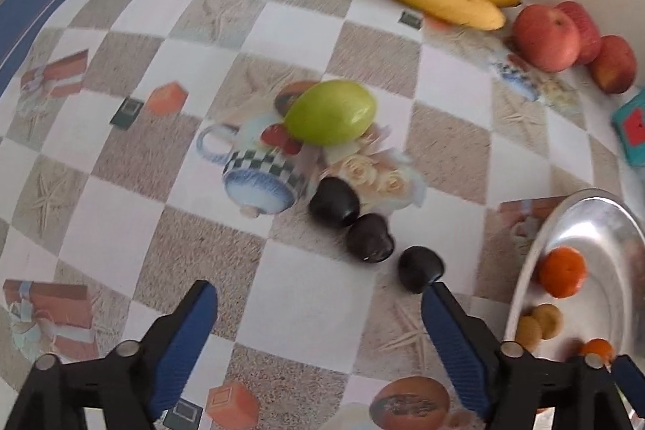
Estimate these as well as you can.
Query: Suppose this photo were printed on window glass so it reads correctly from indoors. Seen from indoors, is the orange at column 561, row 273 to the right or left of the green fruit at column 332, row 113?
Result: right
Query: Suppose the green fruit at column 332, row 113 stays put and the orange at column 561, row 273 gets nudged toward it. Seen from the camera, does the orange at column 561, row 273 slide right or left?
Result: left
